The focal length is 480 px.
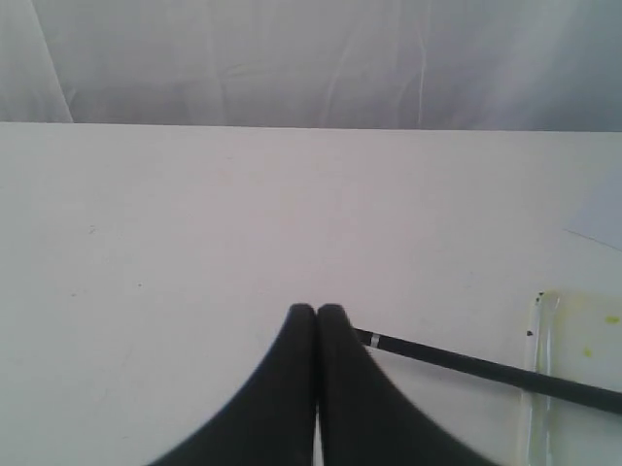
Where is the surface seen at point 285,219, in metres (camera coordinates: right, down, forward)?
(-0.025, 0.009, 0.496)

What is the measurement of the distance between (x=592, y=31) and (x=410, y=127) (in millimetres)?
280

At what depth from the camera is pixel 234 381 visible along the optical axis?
32.3cm

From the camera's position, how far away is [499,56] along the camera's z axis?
0.716 metres

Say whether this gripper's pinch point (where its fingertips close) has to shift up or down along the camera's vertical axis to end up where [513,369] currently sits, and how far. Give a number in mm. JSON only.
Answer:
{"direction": "down", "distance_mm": 67}

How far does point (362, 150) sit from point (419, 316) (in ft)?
1.033

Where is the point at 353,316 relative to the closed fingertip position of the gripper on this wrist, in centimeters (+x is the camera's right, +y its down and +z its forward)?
(3.3, 5.0, 25.3)

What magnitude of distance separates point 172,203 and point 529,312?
14.51 inches

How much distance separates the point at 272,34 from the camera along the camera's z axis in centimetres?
72.0

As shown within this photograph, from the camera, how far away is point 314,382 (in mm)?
96

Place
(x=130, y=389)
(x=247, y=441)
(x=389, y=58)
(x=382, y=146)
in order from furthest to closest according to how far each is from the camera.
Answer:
(x=389, y=58) → (x=382, y=146) → (x=130, y=389) → (x=247, y=441)

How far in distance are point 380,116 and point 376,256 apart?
394 millimetres

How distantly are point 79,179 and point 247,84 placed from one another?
0.302 m

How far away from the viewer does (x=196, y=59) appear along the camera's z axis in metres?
0.745

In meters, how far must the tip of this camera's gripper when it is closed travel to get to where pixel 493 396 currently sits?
0.238

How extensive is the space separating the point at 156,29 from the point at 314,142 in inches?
11.79

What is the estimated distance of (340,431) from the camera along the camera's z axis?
0.068 meters

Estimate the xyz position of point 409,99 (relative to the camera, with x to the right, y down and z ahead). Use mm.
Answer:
(158, -177, 755)

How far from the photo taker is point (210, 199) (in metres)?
0.535

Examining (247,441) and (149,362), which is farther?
(149,362)

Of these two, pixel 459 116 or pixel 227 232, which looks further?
pixel 459 116

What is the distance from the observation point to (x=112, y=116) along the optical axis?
2.645ft

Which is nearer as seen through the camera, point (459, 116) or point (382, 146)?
point (382, 146)

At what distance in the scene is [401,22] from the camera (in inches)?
27.63

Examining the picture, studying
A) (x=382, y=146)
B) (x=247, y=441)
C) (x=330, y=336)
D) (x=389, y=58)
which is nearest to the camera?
(x=247, y=441)

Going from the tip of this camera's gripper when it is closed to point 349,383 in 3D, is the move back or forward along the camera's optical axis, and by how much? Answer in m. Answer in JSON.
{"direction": "back", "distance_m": 0.039}

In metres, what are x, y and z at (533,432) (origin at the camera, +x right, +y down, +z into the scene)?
(0.131, 0.130, 0.283)
